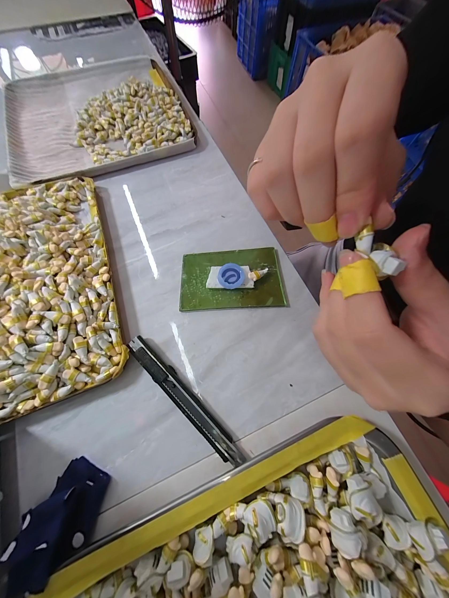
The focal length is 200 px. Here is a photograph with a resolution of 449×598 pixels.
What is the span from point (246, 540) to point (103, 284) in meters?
0.223

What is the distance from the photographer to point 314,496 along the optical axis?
0.443ft

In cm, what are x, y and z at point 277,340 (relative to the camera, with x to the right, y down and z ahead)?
(5.0, 4.0, 18.8)

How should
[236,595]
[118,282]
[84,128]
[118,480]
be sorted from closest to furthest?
[236,595] → [118,480] → [118,282] → [84,128]

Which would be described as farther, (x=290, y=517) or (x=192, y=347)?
(x=192, y=347)

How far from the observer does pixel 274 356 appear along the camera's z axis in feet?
0.602

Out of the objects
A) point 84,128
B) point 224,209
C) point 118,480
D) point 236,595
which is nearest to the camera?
point 236,595

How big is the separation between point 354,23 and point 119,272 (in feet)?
6.617

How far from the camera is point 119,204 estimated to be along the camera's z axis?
24.0 centimetres

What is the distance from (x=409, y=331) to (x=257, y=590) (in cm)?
18.3

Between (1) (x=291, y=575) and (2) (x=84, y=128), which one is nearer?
(1) (x=291, y=575)

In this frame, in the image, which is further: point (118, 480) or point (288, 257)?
point (288, 257)

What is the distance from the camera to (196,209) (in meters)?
0.240

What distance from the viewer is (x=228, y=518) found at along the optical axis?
12.9 centimetres

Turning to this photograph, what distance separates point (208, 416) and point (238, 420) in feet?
0.084

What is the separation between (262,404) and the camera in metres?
0.170

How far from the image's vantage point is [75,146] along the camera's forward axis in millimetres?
271

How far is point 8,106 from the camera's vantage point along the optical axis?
0.286 metres

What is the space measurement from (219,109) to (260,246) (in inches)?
74.63

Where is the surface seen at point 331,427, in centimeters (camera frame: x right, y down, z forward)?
(7.9, 9.5, 14.6)

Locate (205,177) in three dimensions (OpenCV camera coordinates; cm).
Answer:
(-2.6, -16.0, 26.0)

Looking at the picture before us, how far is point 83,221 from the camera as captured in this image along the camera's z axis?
228mm

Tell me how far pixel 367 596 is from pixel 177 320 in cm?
20.6
